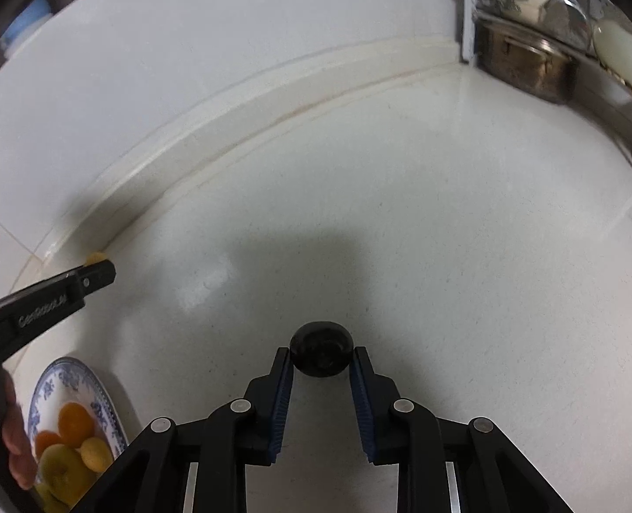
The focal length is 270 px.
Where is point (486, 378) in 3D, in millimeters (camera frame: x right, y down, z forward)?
(89, 62, 109)

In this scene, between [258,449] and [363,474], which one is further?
[363,474]

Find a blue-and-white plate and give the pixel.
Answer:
[103, 413]

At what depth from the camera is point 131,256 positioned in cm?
20.7

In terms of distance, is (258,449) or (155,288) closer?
(258,449)

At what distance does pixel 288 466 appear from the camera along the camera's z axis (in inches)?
4.08

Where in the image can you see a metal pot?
[523, 65]

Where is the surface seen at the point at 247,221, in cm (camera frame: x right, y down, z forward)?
(-5.1, -2.6, 19.8)

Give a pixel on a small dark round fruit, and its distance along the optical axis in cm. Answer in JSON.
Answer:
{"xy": [321, 343], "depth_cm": 10.6}

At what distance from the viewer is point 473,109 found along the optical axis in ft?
0.831

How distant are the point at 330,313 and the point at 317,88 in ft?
0.866

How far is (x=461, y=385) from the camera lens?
0.365 feet

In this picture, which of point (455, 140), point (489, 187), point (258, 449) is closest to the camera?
point (258, 449)

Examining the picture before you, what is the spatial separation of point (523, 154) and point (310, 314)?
25.8 centimetres

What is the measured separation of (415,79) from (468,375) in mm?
385

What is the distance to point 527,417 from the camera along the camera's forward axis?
91mm

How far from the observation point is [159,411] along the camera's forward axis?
12.8 centimetres

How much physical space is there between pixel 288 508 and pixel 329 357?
8.6cm

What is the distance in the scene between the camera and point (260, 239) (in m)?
0.186

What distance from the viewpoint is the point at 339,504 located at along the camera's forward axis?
0.088 m
